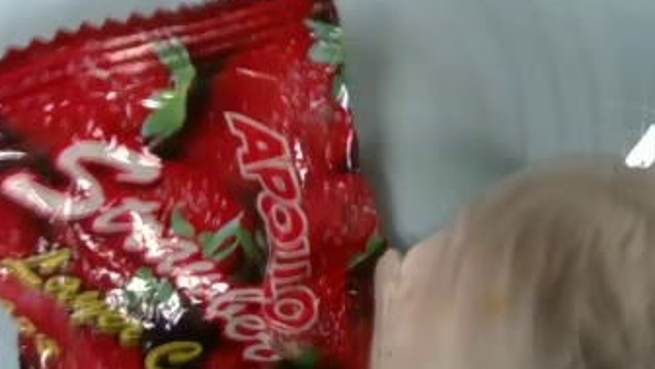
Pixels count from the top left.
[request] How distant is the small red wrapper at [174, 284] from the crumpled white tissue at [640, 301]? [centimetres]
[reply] 6.4 centimeters
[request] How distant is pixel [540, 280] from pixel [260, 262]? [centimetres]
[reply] 3.9 centimeters
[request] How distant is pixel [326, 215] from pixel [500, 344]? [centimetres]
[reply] 2.9 centimeters
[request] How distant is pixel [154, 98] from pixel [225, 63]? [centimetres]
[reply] 1.0 centimeters
